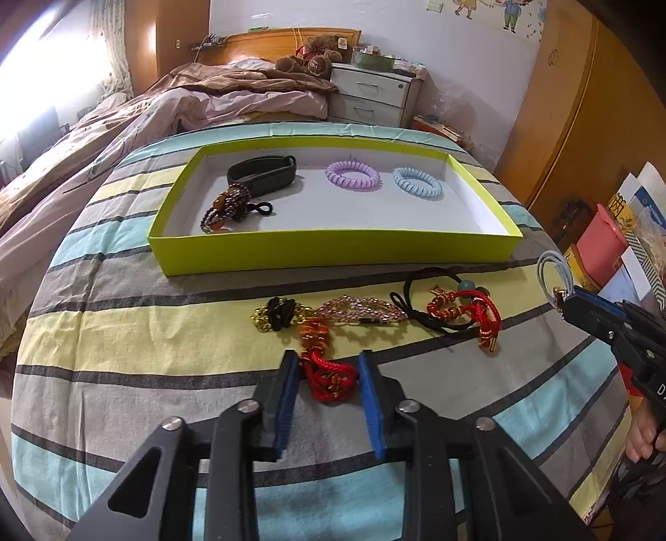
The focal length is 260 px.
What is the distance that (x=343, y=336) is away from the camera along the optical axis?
13.9cm

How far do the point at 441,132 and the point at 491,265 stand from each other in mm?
1339

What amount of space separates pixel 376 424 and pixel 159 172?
12.88 inches

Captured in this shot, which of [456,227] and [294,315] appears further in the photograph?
[456,227]

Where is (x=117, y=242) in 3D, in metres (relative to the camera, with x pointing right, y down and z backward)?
(-0.181, -0.041, -0.158)

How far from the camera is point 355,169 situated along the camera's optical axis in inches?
9.60

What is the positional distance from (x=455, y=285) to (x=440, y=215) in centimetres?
8.3

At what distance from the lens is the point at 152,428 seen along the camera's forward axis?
0.300ft

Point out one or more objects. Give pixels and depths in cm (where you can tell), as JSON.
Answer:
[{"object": "red cord bracelet", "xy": [327, 373]}, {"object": "striped bed", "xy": [125, 333], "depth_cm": 11.7}]

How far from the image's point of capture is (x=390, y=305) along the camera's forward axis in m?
0.150

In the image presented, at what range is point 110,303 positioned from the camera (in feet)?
0.413

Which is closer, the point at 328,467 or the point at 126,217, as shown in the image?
the point at 328,467

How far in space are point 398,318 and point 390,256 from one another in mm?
42

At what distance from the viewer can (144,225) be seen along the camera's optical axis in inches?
6.80

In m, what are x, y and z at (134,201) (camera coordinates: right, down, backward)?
(-0.201, -0.092, -0.193)

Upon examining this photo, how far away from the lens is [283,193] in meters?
0.207

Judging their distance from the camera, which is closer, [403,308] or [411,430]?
[411,430]

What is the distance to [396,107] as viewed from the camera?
94.1cm
